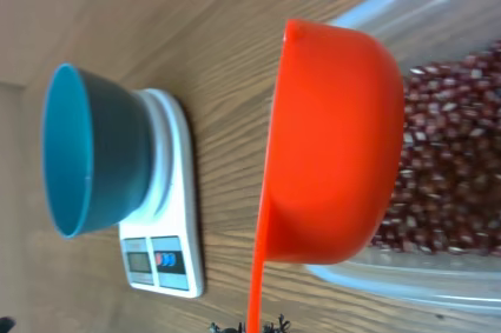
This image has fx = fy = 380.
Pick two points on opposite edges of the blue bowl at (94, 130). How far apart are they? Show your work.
Real size ≈ 13.5 cm
Opposite edges: (97, 77), (97, 228)
Apparent size = 228 - 77 = 151 px
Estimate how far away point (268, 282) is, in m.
0.308
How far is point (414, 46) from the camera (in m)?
0.167
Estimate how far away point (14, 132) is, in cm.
99.7
